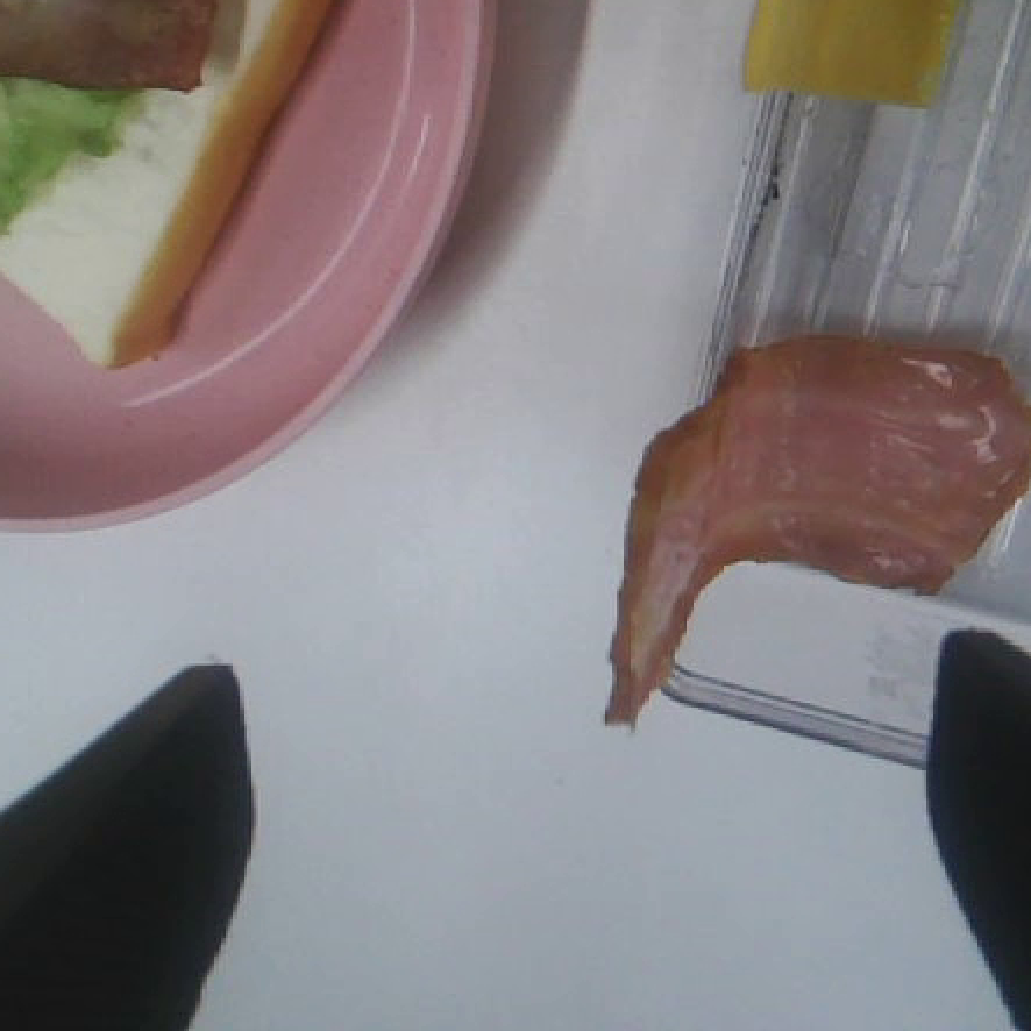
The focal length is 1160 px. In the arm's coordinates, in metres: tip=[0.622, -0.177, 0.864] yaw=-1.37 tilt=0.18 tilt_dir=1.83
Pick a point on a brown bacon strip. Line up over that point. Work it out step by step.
Brown bacon strip: at (864, 461)
Going straight down, the gripper lands at: (610, 568)
Gap right in the image ≈ 0.040 m
Gap up in the image ≈ -0.011 m, ignoring height (the point only appears above the landing spot because of the viewpoint)
Image right, in the arm's axes = (cos(yaw), sin(yaw)) = (cos(-1.37), sin(-1.37)) = (0.199, -0.980)
Image up, in the arm's axes = (-sin(yaw), cos(yaw)) = (0.980, 0.199)
Move = gap right · image right + gap up · image up = 0.040 · (0.199, -0.980) + (-0.011) · (0.980, 0.199) = (-0.003, -0.041) m
Target = tip + move = (0.622, -0.177) + (-0.003, -0.041) = (0.619, -0.218) m
Length of the move = √((-0.003)² + (-0.041)²) = 0.041 m
Lined up before the move (within 0.02 m)? 0.041 ≥ 0.02, so no
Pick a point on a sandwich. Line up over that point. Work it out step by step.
Sandwich: at (73, 129)
Going straight down, the gripper lands at: (610, 568)
Gap right in the image ≈ -0.107 m
Gap up in the image ≈ 0.044 m
Image right, in the arm's axes = (cos(yaw), sin(yaw)) = (cos(-1.37), sin(-1.37)) = (0.199, -0.980)
Image up, in the arm's axes = (-sin(yaw), cos(yaw)) = (0.980, 0.199)
Move = gap right · image right + gap up · image up = -0.107 · (0.199, -0.980) + 0.044 · (0.980, 0.199) = (0.022, 0.114) m
Target = tip + move = (0.622, -0.177) + (0.022, 0.114) = (0.644, -0.063) m
Length of the move = √(0.022² + 0.114²) = 0.116 m
Lined up before the move (within 0.02 m)? 0.116 ≥ 0.02, so no
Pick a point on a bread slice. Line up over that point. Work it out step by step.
Bread slice: at (110, 250)
Going straight down, the gripper lands at: (610, 568)
Gap right in the image ≈ -0.105 m
Gap up in the image ≈ 0.022 m
Image right, in the arm's axes = (cos(yaw), sin(yaw)) = (cos(-1.37), sin(-1.37)) = (0.199, -0.980)
Image up, in the arm's axes = (-sin(yaw), cos(yaw)) = (0.980, 0.199)
Move = gap right · image right + gap up · image up = -0.105 · (0.199, -0.980) + 0.022 · (0.980, 0.199) = (0.001, 0.107) m
Target = tip + move = (0.622, -0.177) + (0.001, 0.107) = (0.623, -0.070) m
Length of the move = √(0.001² + 0.107²) = 0.107 m
Lined up before the move (within 0.02 m)? 0.107 ≥ 0.02, so no
